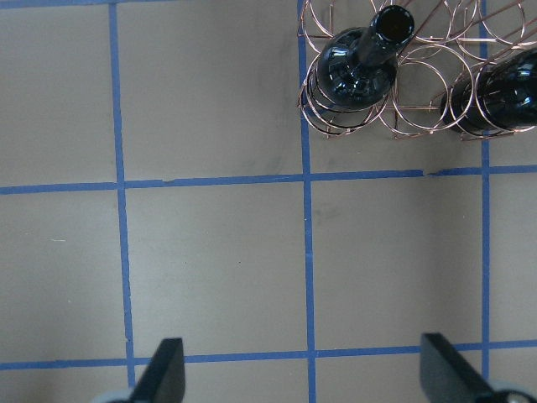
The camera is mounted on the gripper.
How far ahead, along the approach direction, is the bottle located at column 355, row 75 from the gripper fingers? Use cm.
17.9 cm.
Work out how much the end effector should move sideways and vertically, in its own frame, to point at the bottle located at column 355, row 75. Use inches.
2.3 in to the right; 5.8 in up.
